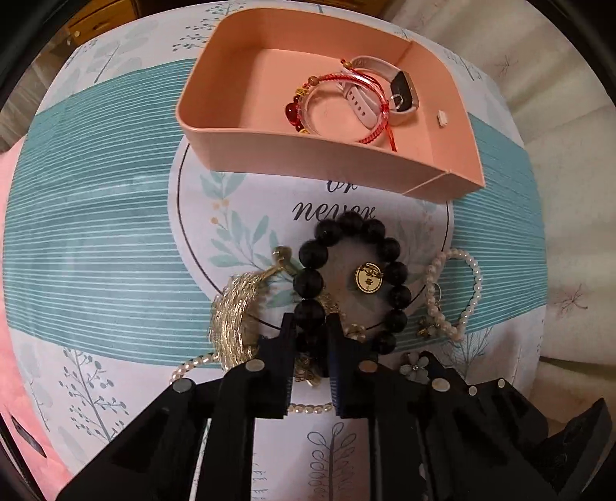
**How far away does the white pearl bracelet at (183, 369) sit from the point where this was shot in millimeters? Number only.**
118

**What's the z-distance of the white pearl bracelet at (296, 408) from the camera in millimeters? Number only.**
131

